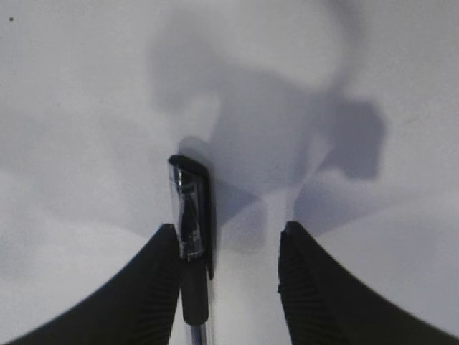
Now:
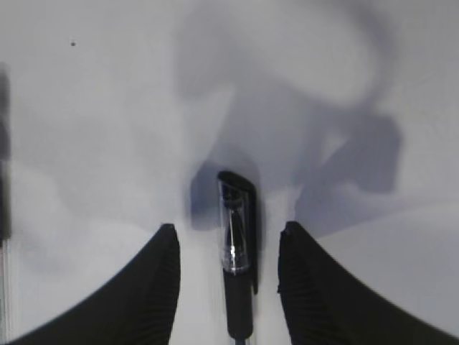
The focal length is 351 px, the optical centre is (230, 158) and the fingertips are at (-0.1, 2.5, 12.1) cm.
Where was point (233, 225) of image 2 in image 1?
[186, 210]
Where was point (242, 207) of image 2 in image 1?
[195, 191]
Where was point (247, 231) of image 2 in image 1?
[201, 215]
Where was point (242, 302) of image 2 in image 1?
[197, 288]
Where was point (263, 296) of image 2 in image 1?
[219, 281]
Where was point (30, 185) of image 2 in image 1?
out of view
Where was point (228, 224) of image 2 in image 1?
[181, 210]
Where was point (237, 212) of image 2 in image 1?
[189, 197]
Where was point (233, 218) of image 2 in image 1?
[186, 203]
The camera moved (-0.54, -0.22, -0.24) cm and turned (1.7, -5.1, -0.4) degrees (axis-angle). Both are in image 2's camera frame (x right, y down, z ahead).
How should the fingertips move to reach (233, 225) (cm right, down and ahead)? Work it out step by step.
In image 1: (186, 210)
Lens distortion: small
Corrected for the turn = (186, 210) rotated by (-1.7, 5.1, 0.4) degrees = (217, 220)
Parallax in x = 217 − 233 = -16 px
Pixels from centre = 217 − 230 = -13 px
Depth = (focal length × move right − pixels from centre × move ahead) ÷ parallax = (351 × (-0.54) − (-13) × (-0.24)) ÷ (-16) = (-189.54 − 3.12) ÷ (-16) = -192.66 ÷ (-16) = 12.0 cm
Right of the camera = (x − centre x) × depth ÷ focal length = (233 − 230) × 12.0 ÷ 351 = 0.1 cm
Down from the camera = (y − centre y) × depth ÷ focal length = (225 − 158) × 12.0 ÷ 351 = 2.3 cm
Offset = (right, down, depth) − fingertips = (0.1, 2.3, 12.0) − (-0.1, 2.5, 12.1) = (0.2, -0.2, -0.1) cm
Between the fingers? yes
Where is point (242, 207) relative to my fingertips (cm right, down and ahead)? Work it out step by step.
In image 1: (195, 191)
Lens distortion: small
Corrected for the turn = (195, 191) rotated by (-1.7, 5.1, 0.4) degrees = (226, 201)
Parallax in x = 226 − 242 = -16 px
Pixels from centre = 226 − 230 = -4 px
Depth = (focal length × move right − pixels from centre × move ahead) ÷ parallax = (351 × (-0.54) − (-4) × (-0.24)) ÷ (-16) = (-189.54 − 0.96) ÷ (-16) = -190.5 ÷ (-16) = 11.9 cm
Right of the camera = (x − centre x) × depth ÷ focal length = (242 − 230) × 11.9 ÷ 351 = 0.4 cm
Down from the camera = (y − centre y) × depth ÷ focal length = (207 − 158) × 11.9 ÷ 351 = 1.7 cm
Offset = (right, down, depth) − fingertips = (0.4, 1.7, 11.9) − (-0.1, 2.5, 12.1) = (0.5, -0.8, -0.2) cm
Between the fingers? yes
